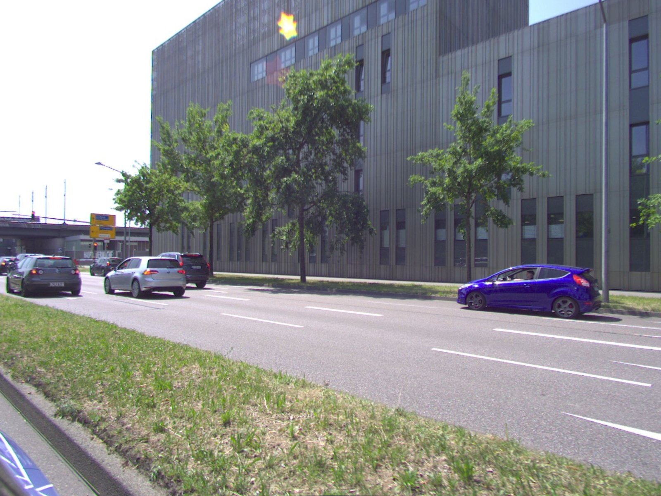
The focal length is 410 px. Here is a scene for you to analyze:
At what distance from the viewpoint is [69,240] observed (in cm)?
7418

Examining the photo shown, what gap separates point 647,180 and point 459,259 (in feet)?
31.8

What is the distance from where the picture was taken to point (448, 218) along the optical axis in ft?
81.6

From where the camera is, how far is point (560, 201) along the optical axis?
820 inches

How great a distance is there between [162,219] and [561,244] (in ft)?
95.7

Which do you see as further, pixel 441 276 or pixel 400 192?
pixel 400 192

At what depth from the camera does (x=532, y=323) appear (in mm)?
9968

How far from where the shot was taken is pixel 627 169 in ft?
62.1

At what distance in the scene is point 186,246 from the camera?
4628 centimetres

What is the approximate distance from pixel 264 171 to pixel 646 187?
19.4 m

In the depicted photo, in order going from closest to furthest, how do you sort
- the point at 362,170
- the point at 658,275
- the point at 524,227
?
the point at 658,275 → the point at 524,227 → the point at 362,170

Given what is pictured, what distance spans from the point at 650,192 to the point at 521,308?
11792mm

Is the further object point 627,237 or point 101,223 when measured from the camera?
point 101,223

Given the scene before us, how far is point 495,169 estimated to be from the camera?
1631cm

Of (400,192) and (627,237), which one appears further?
(400,192)

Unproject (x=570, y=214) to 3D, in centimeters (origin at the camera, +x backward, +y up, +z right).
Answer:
(-2047, 162, 1205)

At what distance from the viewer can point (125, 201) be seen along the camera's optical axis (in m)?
33.1

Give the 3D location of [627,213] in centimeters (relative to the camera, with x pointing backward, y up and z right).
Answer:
(-1884, 154, 1375)

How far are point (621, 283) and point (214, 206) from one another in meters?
23.5

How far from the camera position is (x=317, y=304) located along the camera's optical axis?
14.0 metres

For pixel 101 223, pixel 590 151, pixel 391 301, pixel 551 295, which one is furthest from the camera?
pixel 101 223

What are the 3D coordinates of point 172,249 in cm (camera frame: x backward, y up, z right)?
(-4835, -19, -1834)

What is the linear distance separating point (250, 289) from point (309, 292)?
3.51 meters
